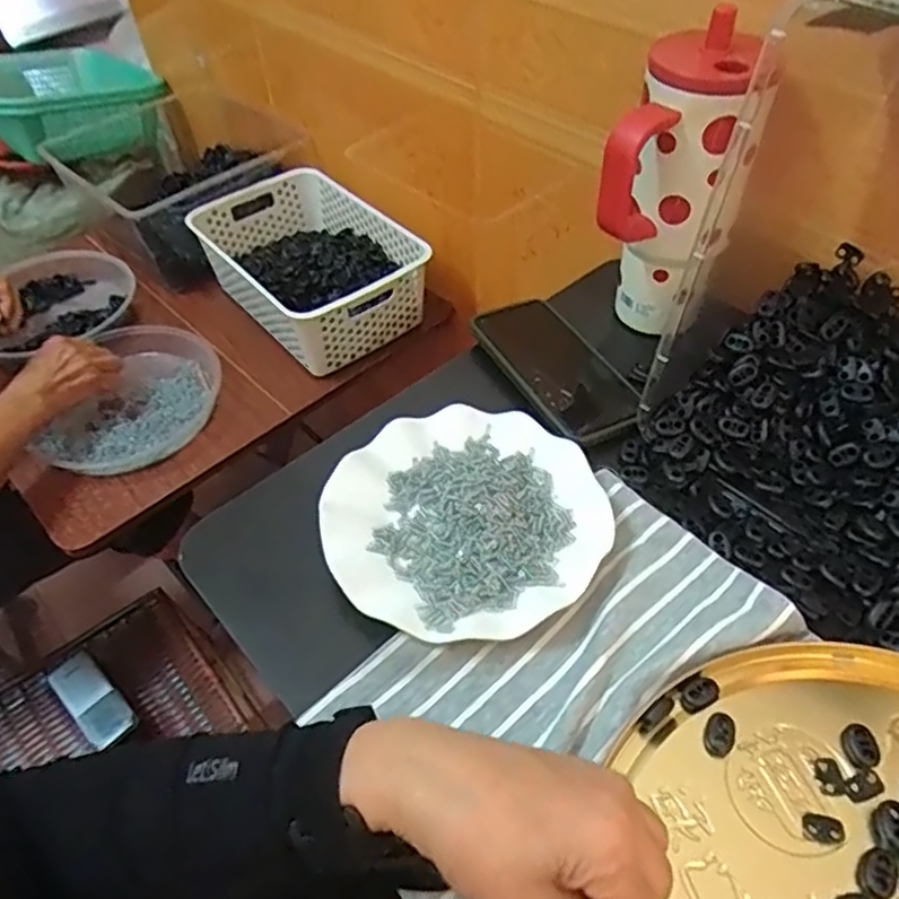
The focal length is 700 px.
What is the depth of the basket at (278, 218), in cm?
95.5
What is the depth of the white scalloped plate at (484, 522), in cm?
46.9
